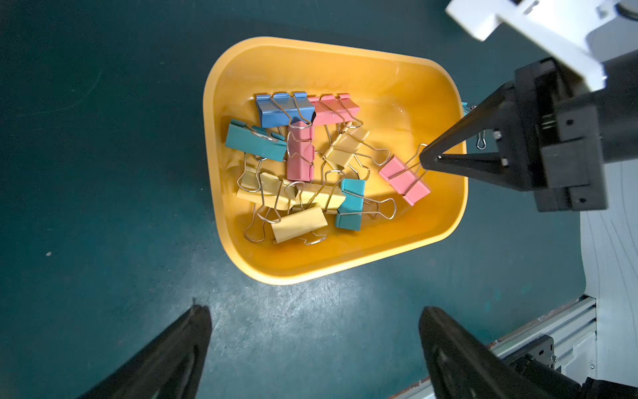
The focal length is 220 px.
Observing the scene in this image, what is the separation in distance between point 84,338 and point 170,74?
7.86 inches

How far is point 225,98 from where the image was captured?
172 mm

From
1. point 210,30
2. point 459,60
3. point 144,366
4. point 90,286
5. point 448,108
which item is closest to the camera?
point 144,366

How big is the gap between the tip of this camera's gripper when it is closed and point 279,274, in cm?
6.6

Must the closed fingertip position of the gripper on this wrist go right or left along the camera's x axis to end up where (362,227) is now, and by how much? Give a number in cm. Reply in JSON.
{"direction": "right", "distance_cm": 5.0}

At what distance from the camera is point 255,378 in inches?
8.39

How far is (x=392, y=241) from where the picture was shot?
0.673 ft

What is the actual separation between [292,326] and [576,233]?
60.6 centimetres

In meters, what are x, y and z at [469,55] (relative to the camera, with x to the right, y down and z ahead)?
(0.220, -0.186, 0.321)

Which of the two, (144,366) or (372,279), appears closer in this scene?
(144,366)

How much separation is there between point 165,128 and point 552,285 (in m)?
0.654

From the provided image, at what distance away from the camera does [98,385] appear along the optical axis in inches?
2.41

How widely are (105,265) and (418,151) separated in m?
0.318

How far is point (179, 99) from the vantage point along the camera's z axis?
0.185 metres

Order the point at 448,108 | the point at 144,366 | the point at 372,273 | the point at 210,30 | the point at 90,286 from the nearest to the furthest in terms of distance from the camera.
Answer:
the point at 144,366, the point at 90,286, the point at 210,30, the point at 448,108, the point at 372,273

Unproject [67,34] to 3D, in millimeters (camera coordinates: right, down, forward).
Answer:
(-177, -106, 158)

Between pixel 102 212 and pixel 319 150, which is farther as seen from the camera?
pixel 319 150

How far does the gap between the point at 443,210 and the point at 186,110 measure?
0.867 ft

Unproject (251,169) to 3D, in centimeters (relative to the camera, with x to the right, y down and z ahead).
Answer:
(-5.8, -2.0, 20.0)

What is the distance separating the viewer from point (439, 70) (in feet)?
0.705

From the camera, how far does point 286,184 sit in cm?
20.7

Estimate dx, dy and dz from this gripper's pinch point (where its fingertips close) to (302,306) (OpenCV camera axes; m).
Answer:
(-0.014, 0.058, 0.135)

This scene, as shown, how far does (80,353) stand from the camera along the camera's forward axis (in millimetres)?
164

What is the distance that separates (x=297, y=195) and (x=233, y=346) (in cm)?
14.3

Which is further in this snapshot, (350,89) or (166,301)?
(350,89)

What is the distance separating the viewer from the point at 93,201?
0.165 metres

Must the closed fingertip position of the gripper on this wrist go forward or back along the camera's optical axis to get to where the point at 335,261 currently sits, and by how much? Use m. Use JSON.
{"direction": "forward", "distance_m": 0.078}
